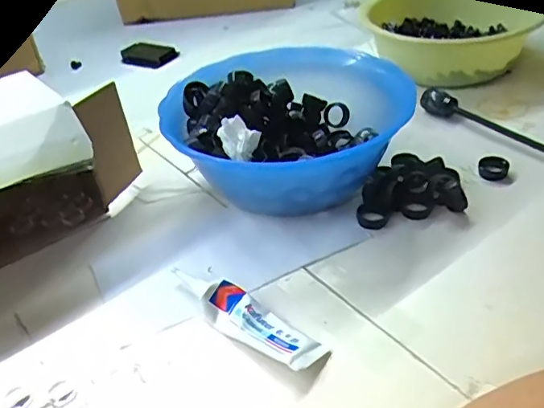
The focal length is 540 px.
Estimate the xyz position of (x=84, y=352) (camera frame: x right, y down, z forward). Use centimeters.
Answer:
(-14.6, 11.6, 42.2)

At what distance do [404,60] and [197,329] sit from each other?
48.3 centimetres

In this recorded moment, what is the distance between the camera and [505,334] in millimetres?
387

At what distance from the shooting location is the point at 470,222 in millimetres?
484

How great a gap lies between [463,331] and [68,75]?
779 millimetres

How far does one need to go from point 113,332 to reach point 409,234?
0.268 metres

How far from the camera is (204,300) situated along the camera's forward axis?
433mm

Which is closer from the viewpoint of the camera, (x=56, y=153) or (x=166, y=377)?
(x=166, y=377)

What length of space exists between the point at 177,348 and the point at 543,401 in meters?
0.253

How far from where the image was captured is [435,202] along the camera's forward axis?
1.671ft

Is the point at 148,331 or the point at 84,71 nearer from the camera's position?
the point at 148,331

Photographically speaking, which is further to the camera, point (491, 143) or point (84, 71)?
point (84, 71)

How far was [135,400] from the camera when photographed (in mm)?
387

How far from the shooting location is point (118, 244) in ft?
1.729

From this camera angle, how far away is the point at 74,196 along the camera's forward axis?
1.884 ft

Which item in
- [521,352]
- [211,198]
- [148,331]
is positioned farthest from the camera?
[211,198]

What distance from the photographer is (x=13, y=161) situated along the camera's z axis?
0.450 m

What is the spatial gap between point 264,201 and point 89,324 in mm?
185

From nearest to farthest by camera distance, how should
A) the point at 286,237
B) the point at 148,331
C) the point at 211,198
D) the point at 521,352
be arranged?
the point at 521,352 → the point at 148,331 → the point at 286,237 → the point at 211,198

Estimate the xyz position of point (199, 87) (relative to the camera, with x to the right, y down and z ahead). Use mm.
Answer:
(-74, -120, 558)

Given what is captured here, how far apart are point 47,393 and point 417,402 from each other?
262mm

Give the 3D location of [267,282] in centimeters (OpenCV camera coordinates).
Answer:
(-0.4, 6.6, 45.7)

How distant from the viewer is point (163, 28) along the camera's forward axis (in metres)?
1.040
